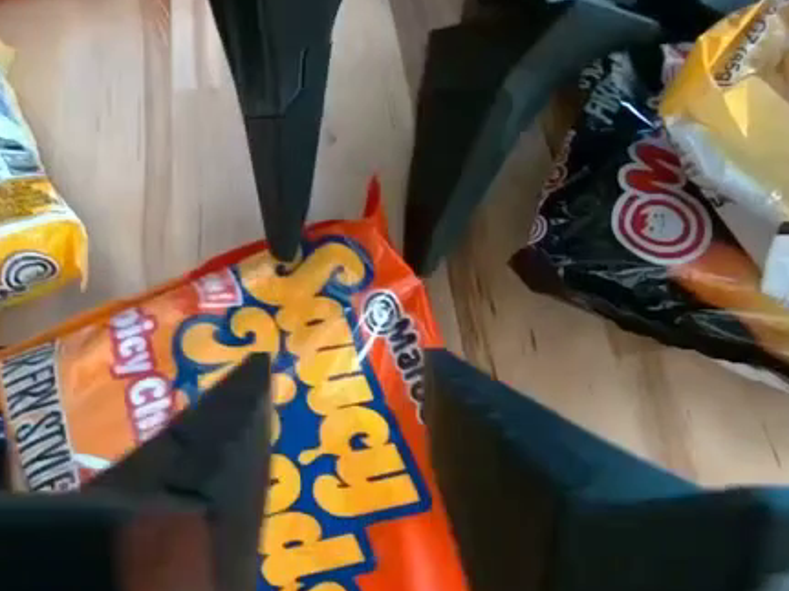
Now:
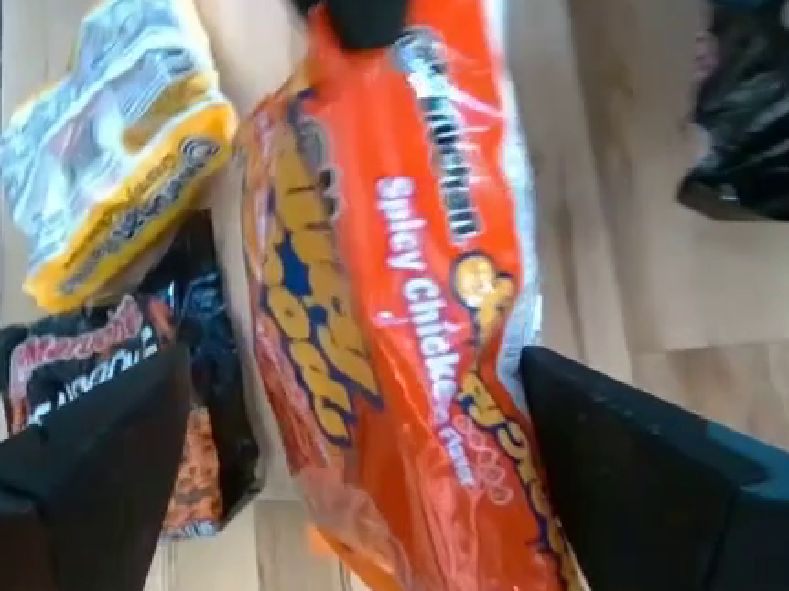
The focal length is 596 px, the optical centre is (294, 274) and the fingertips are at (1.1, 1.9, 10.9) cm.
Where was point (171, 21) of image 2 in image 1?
[6, 109]
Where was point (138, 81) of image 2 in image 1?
out of view
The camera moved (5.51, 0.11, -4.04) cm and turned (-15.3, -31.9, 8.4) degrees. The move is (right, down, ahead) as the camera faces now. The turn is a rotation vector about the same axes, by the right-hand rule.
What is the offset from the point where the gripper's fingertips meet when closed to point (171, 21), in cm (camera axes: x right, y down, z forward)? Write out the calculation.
In image 1: (6, 109)
Lens distortion: small
Corrected for the turn = (6, 109) rotated by (15.3, 31.9, -8.4) degrees = (316, -32)
Disparity in x = 316 − 171 = 145 px
Pixels from centre = 316 − 294 = 22 px
Depth = (focal length × move right − pixels from centre × move ahead) / disparity = (596 × 5.51 − 22 × (-4.04)) / 145 = (3283.96 − (-88.88)) / 145 = 3372.84 / 145 = 23.3 cm
Right of the camera = (x − centre x) × depth / focal length = (171 − 294) × 23.3 / 596 = -4.8 cm
Down from the camera = (y − centre y) × depth / focal length = (21 − 274) × 23.3 / 596 = -9.9 cm
From the fingertips = (right, down, depth) − fingertips = (-4.8, -9.9, 23.3) − (1.1, 1.9, 10.9) = (-5.9, -11.8, 12.4) cm
Between the fingers? no
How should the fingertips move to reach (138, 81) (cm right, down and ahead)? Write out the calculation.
In image 1: out of view, so can't triangulate
Depth ≈ 22.5 cm
Right of the camera = (x − centre x) × depth / focal length = (138 − 294) × 22.5 / 596 = -5.9 cm
Down from the camera = (y − centre y) × depth / focal length = (81 − 274) × 22.5 / 596 = -7.3 cm
From the fingertips = (right, down, depth) − fingertips = (-5.9, -7.3, 22.5) − (1.1, 1.9, 10.9) = (-7.0, -9.2, 11.6) cm
Between the fingers? no
